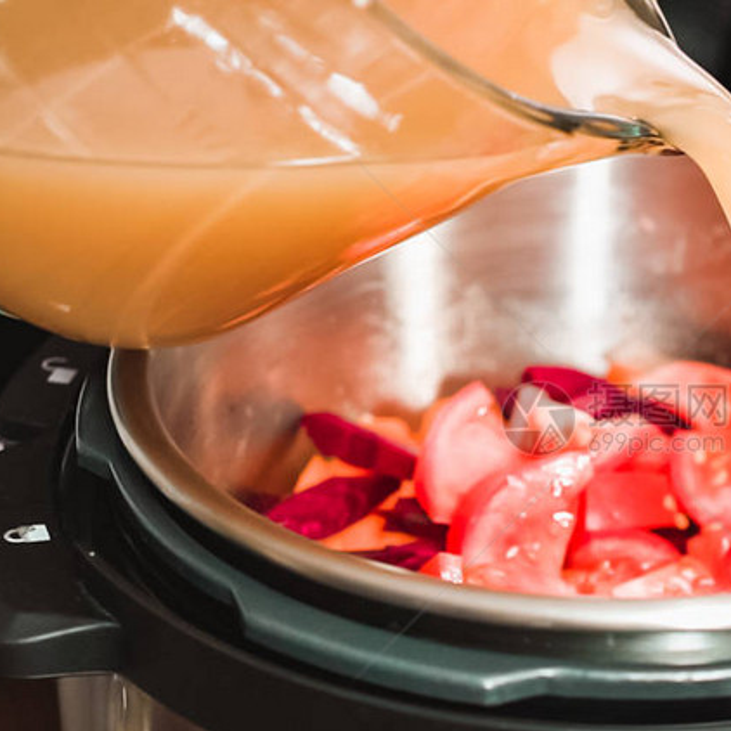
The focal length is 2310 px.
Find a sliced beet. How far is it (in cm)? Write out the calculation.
Position in the image: (600, 395)
Endpoints: (522, 371), (686, 425)
Size in pixels = sqrt((686 - 522)**2 + (425 - 371)**2) = 173 px
Physical size ~ 4.5 cm
Distance = focal length * physical size / size in pixels = 2310 * 4.5 / 173 = 60.1 cm
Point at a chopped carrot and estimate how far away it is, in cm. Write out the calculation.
Position in the image: (366, 536)
Endpoints: (321, 541), (411, 536)
Size in pixels = sqrt((411 - 321)**2 + (541 - 536)**2) = 90 px
Physical size ~ 2.2 cm
Distance = focal length * physical size / size in pixels = 2310 * 2.2 / 90 = 56.5 cm
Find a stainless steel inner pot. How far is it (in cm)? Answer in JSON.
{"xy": [681, 302], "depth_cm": 61.9}
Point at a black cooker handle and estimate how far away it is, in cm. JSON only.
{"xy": [9, 570], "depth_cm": 45.3}
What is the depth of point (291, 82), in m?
0.429
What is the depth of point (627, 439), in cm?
58.4
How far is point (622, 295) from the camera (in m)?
0.617
